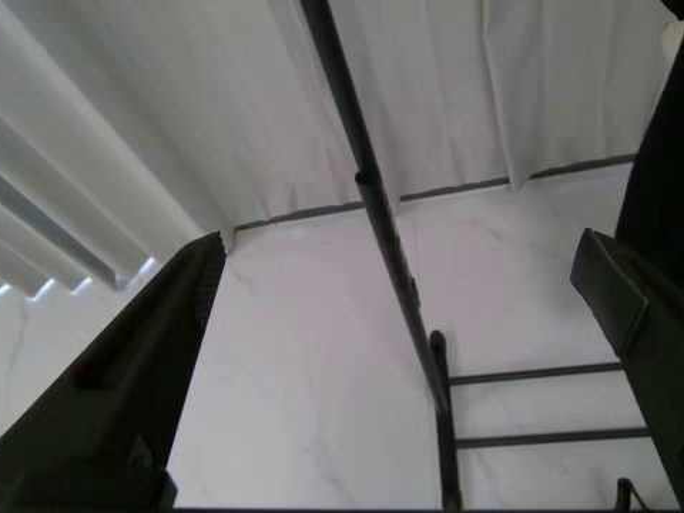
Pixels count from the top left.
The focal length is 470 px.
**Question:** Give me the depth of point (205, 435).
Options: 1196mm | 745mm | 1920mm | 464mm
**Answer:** 1196mm

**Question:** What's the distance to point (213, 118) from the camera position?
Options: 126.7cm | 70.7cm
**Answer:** 126.7cm

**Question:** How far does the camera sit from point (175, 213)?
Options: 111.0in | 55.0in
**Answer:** 55.0in

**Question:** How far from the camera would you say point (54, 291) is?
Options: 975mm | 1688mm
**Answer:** 1688mm

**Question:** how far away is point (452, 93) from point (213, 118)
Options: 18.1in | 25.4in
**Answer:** 25.4in

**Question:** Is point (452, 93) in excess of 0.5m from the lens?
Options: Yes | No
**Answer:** Yes

